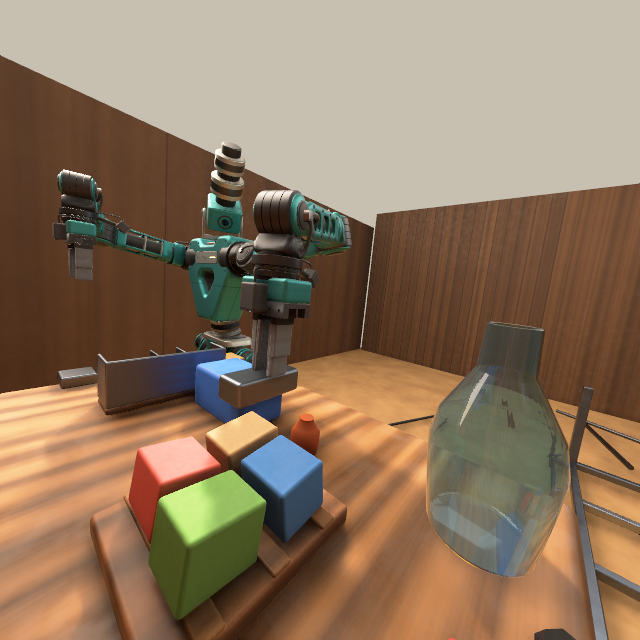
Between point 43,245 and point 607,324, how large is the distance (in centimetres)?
459.9

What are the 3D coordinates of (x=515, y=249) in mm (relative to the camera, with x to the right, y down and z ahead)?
(2254, -813, 3043)

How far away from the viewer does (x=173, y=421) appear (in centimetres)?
38.1

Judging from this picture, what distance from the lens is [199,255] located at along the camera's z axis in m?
0.967

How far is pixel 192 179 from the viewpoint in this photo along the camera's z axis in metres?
2.110

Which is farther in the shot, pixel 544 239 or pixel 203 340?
pixel 544 239

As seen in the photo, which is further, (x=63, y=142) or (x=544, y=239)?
(x=544, y=239)

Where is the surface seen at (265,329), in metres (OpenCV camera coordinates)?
(-0.079, 0.014, 0.383)

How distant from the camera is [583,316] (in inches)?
106.33

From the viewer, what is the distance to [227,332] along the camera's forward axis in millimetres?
999

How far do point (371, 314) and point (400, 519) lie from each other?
4119 mm

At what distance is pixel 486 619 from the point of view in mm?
179

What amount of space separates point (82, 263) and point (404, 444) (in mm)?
779

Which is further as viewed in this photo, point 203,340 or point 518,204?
point 518,204

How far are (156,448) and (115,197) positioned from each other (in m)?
2.187

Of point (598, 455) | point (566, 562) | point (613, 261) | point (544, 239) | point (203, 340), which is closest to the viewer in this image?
point (566, 562)

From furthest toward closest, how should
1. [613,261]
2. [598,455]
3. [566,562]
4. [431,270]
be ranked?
[431,270] → [613,261] → [598,455] → [566,562]

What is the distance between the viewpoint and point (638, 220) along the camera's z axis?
2.443 meters

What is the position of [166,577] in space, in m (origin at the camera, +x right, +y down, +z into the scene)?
(-0.089, 0.149, 0.153)

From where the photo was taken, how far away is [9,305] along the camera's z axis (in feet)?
4.892

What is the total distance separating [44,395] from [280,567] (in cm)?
48.0

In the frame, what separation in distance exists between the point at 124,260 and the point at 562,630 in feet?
7.744

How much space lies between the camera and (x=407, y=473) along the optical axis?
1.042 ft
